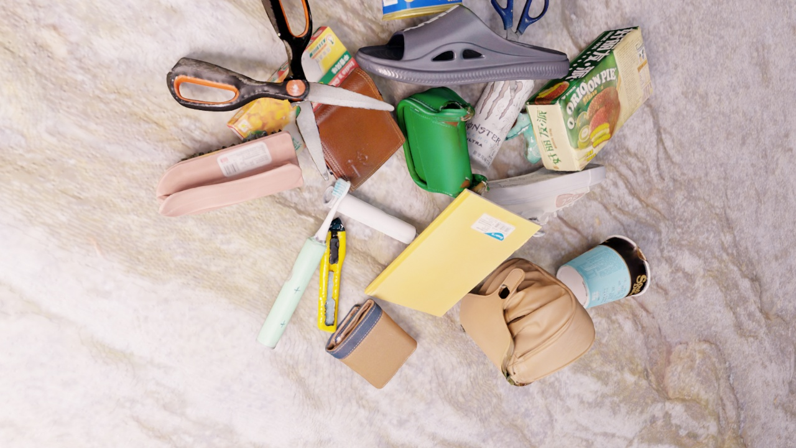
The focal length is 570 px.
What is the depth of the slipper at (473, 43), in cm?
66.8
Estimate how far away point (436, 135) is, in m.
0.672
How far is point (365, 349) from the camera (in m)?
0.758
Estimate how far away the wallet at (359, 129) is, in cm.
66.7
